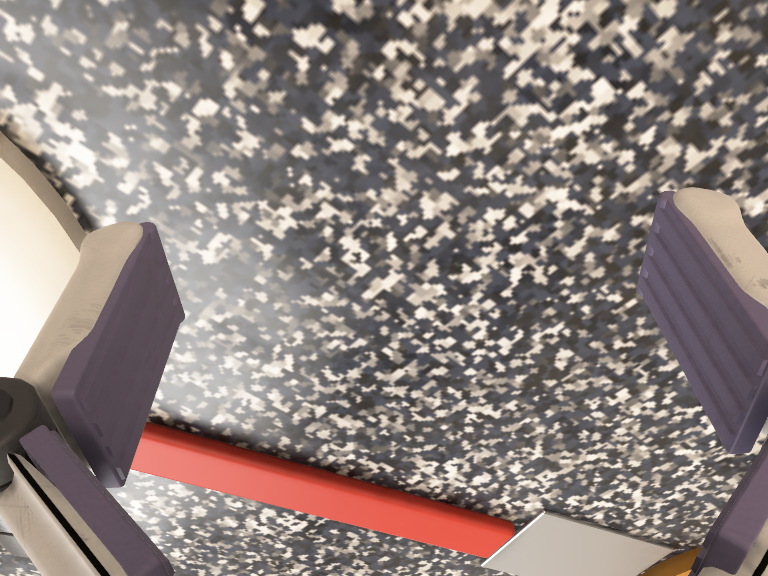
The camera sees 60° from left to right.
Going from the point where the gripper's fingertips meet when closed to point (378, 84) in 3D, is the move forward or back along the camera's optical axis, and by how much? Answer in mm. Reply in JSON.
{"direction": "forward", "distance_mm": 39}

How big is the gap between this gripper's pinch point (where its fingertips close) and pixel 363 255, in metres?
0.07

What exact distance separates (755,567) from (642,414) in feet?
0.66

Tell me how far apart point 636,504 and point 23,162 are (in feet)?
0.92

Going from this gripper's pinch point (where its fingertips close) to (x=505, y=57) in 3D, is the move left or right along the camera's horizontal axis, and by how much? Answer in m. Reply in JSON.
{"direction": "right", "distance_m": 0.026}

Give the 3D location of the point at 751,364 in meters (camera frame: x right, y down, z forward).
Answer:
(0.054, 0.011, 0.099)

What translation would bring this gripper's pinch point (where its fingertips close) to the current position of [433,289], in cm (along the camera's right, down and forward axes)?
(1.2, 0.7, 8.4)

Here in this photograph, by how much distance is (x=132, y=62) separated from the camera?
0.17 m

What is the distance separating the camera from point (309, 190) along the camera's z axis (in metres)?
0.20

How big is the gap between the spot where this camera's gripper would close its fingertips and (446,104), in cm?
6.1

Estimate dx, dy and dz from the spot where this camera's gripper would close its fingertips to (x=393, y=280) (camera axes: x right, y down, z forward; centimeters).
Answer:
(-0.2, 0.5, 8.1)

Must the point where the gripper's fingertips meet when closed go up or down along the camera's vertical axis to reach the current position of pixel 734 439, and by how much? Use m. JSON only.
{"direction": "down", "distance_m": 0.031}

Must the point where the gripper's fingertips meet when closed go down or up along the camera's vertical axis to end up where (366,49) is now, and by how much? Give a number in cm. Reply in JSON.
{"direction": "up", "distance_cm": 5.3}

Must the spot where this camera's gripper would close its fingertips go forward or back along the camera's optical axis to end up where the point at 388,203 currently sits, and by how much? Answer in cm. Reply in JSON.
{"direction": "forward", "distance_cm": 6.2}

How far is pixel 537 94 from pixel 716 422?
10.1 cm

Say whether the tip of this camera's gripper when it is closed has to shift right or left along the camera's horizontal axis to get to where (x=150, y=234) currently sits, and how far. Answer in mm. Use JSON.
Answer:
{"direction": "left", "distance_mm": 49}

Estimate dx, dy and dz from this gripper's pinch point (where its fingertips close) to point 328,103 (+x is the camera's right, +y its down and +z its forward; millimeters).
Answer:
(-20, -42, 42)

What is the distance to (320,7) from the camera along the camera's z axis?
162mm

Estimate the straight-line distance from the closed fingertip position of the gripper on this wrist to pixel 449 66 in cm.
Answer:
6.3

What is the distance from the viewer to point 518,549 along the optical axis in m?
0.32
